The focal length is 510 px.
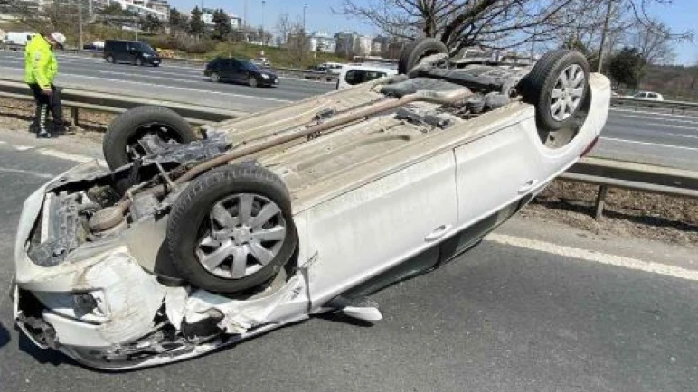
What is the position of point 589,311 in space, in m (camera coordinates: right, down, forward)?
(1.64, 0.78, 3.46)

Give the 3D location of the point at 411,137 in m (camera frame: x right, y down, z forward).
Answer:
(0.42, -0.39, 3.37)

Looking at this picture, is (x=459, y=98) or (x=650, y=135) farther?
(x=650, y=135)

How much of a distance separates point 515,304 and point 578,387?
2.67 feet

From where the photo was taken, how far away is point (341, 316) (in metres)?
3.29

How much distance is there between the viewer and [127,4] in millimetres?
68499

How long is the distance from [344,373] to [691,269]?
123 inches

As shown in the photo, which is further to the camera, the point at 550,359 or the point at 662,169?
the point at 662,169

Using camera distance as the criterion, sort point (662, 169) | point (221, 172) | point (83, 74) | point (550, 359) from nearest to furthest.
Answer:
point (221, 172) < point (550, 359) < point (662, 169) < point (83, 74)

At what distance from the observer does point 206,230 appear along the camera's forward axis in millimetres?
2566

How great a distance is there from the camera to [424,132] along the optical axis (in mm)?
3413

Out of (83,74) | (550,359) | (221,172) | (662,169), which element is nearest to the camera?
(221,172)

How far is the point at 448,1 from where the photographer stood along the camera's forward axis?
632 centimetres

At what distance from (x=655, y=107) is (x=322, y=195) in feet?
104

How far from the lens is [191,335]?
2728 mm

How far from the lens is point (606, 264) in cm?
415

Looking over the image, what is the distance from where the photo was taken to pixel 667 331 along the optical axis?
3.25 m

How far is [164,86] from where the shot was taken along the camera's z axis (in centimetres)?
1984

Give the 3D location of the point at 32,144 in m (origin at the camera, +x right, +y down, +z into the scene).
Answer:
(-4.59, -0.75, 7.45)

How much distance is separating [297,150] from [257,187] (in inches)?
37.5

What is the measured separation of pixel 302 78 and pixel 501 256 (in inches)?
1229

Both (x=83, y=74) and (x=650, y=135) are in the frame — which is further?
(x=83, y=74)

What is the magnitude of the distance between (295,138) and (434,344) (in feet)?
5.25
